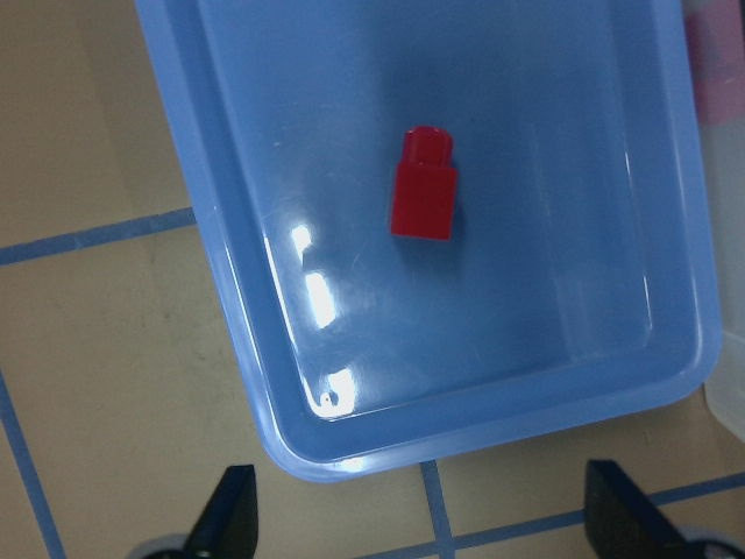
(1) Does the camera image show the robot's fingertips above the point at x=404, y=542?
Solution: Yes.
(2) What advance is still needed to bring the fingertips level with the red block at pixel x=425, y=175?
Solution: That'd be 126 mm.
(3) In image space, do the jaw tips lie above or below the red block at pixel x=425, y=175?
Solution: The jaw tips appear below the red block at pixel x=425, y=175 in the picture.
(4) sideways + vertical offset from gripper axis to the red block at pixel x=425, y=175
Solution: Shift 12 mm to the right and 98 mm up.
